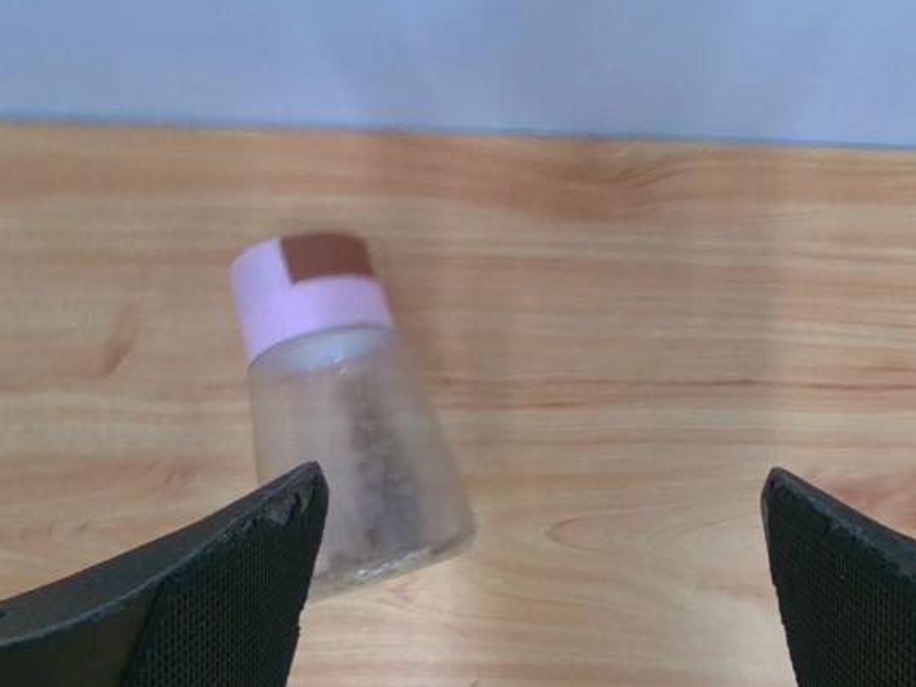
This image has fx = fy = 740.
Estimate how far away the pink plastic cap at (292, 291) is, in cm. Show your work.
True span ≈ 4.2 cm
Endpoints: (237, 306), (371, 271)
Apparent span = √((371 − 237)² + (306 − 271)²) = 138 px
Distance from the camera = focal length × true span / apparent span = 740 × 4.2 / 138 = 22.5 cm
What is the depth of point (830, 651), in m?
0.11
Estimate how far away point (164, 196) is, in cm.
27.0
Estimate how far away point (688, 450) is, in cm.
27.6
